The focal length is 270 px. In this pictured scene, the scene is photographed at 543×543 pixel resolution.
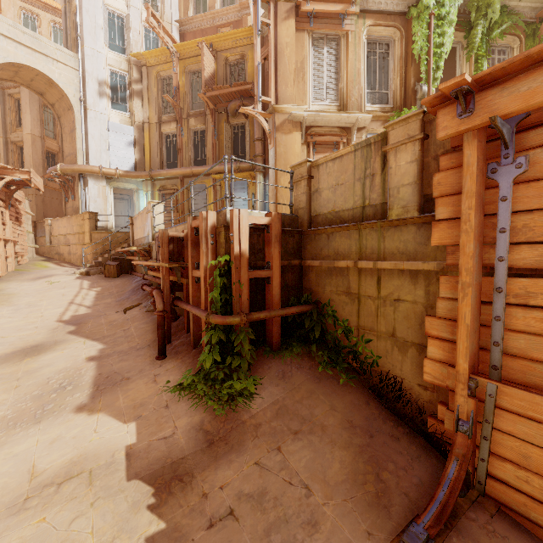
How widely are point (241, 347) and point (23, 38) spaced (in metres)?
22.1

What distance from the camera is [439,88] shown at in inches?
111

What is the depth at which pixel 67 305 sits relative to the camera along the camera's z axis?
30.3 feet

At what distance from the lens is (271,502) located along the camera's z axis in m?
2.97

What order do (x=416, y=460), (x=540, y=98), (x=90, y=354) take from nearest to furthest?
1. (x=540, y=98)
2. (x=416, y=460)
3. (x=90, y=354)

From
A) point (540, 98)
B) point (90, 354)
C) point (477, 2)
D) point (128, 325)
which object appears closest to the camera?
point (540, 98)

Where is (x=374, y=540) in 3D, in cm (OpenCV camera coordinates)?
(99, 258, 260)

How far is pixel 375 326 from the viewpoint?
462cm

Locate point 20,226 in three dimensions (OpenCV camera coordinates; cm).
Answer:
(-1430, -259, 1548)

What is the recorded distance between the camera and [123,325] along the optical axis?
7391mm

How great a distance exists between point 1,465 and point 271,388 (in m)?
3.64

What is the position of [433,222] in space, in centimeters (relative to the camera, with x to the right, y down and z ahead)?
(218, -66, 366)

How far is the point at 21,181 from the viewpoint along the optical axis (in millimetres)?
13648

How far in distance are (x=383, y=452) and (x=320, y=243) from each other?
3629mm

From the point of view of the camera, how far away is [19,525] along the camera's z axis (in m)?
2.76

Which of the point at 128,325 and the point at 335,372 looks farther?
the point at 128,325

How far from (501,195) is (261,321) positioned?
4.17 meters

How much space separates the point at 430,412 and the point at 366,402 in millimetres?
944

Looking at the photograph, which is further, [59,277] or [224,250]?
[59,277]

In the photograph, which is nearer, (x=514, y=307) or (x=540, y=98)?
(x=540, y=98)

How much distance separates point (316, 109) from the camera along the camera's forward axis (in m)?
10.9

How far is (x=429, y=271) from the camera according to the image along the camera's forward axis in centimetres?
387

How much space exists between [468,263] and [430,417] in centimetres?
224
